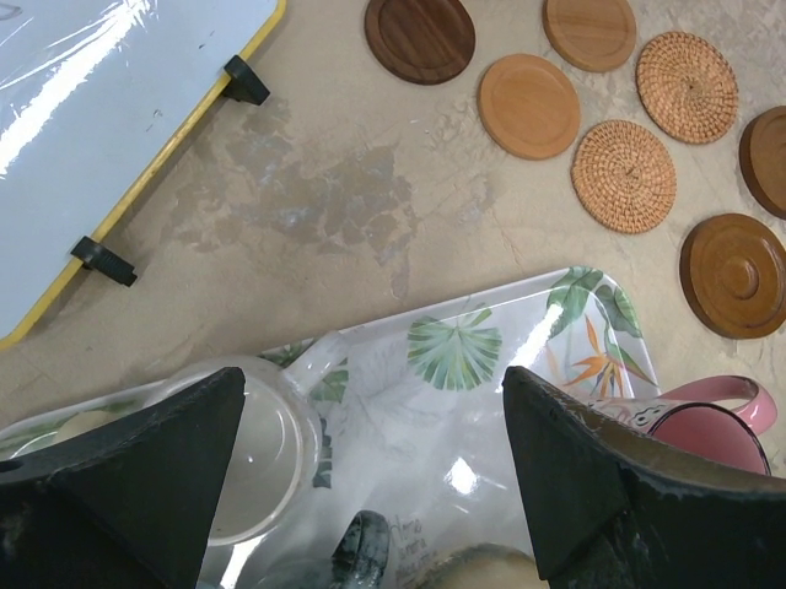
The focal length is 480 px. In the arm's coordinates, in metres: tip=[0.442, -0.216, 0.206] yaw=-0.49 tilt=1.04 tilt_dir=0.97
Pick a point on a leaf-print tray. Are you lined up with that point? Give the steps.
Leaf-print tray: pixel (415, 453)
Where the gripper would land if lowered straight down: (333, 387)
Error right in the image ~ 0.056 m
Error up in the image ~ -0.044 m
Image right, in the arm's axes = (cos(yaw), sin(yaw)) = (cos(-0.49), sin(-0.49)) = (0.882, -0.471)
Image up, in the arm's axes = (-sin(yaw), cos(yaw)) = (0.471, 0.882)
Move = error right * image right + error up * image up = 0.056 * (0.882, -0.471) + (-0.044) * (0.471, 0.882) = (0.029, -0.065) m
New position = tip + move = (0.442, -0.216) + (0.029, -0.065) = (0.471, -0.281) m
Distance to move = sqrt(0.029**2 + (-0.065)**2) = 0.071 m
Lined up (within 0.02 m)? 0.071 >= 0.02, so no
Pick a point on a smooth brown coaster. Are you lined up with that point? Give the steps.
Smooth brown coaster: pixel (732, 276)
Where the gripper would land if lowered straight down: (333, 387)
Error right in the image ~ 0.338 m
Error up in the image ~ 0.092 m
Image right, in the arm's axes = (cos(yaw), sin(yaw)) = (cos(-0.49), sin(-0.49)) = (0.882, -0.471)
Image up, in the arm's axes = (-sin(yaw), cos(yaw)) = (0.471, 0.882)
Move = error right * image right + error up * image up = 0.338 * (0.882, -0.471) + 0.092 * (0.471, 0.882) = (0.341, -0.078) m
New position = tip + move = (0.442, -0.216) + (0.341, -0.078) = (0.783, -0.294) m
Distance to move = sqrt(0.341**2 + (-0.078)**2) = 0.350 m
Lined up (within 0.02 m)? 0.350 >= 0.02, so no
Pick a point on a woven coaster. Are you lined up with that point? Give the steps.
Woven coaster: pixel (685, 82)
Where the gripper would land if lowered straight down: (333, 387)
Error right in the image ~ 0.310 m
Error up in the image ~ 0.271 m
Image right, in the arm's axes = (cos(yaw), sin(yaw)) = (cos(-0.49), sin(-0.49)) = (0.882, -0.471)
Image up, in the arm's axes = (-sin(yaw), cos(yaw)) = (0.471, 0.882)
Move = error right * image right + error up * image up = 0.310 * (0.882, -0.471) + 0.271 * (0.471, 0.882) = (0.401, 0.093) m
New position = tip + move = (0.442, -0.216) + (0.401, 0.093) = (0.843, -0.123) m
Distance to move = sqrt(0.401**2 + 0.093**2) = 0.412 m
Lined up (within 0.02 m)? 0.412 >= 0.02, so no
